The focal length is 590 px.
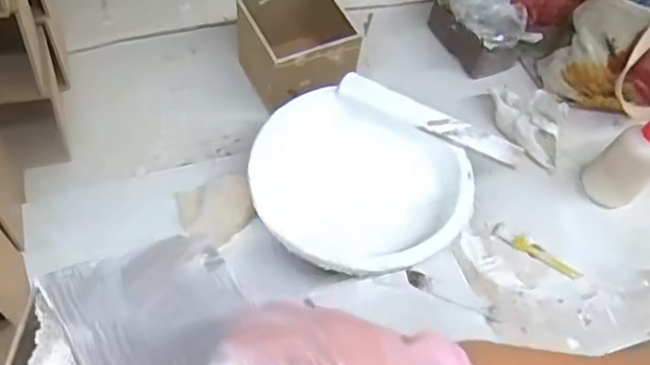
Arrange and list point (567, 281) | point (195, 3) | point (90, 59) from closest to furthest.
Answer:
point (567, 281), point (90, 59), point (195, 3)

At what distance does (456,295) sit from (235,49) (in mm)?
415

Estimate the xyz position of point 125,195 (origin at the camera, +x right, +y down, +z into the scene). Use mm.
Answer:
(-229, 15, 667)

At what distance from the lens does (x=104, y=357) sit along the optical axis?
0.28 metres

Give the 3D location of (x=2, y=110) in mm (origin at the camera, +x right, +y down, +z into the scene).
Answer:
(-352, -79, 628)

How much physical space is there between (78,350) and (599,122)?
72.6 cm

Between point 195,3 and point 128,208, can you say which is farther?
point 195,3

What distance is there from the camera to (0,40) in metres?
0.60

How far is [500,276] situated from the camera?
650 millimetres

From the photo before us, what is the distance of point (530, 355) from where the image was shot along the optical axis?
0.29 m

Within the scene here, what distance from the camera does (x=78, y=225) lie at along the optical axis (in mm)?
638

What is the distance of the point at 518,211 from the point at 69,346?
0.54 m

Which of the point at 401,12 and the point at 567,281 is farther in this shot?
the point at 401,12

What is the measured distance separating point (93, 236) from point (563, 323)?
19.84 inches

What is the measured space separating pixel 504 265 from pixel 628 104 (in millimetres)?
269

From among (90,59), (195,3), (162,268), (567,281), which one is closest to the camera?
(162,268)

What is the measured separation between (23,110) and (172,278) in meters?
0.41

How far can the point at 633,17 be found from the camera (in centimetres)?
69.5

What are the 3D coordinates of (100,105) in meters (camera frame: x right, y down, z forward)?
(-0.276, -0.095, 0.716)

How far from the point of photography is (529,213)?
27.21 inches

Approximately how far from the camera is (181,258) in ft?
1.15

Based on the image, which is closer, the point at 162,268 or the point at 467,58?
the point at 162,268

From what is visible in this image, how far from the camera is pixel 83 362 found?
278 millimetres
